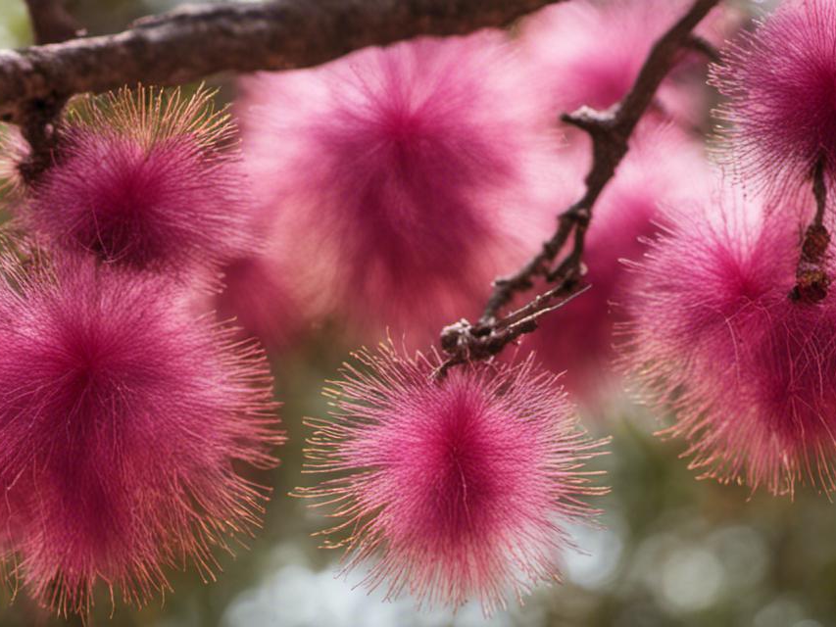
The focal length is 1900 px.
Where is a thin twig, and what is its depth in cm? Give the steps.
Position in the image: (814, 247)
Edge pixels: (809, 304), (822, 154)
Apparent span = sqrt((822 - 809)**2 + (304 - 154)**2) = 151 px
True span ~ 2.1 cm
Distance from the camera = focal length * true span / apparent span = 1900 * 2.1 / 151 = 26.4 cm
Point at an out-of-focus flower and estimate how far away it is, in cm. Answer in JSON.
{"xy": [814, 354], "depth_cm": 27.5}
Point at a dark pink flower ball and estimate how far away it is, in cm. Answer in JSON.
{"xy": [45, 432], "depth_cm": 27.2}
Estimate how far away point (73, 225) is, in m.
0.280
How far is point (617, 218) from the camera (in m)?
0.333
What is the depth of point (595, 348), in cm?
34.1
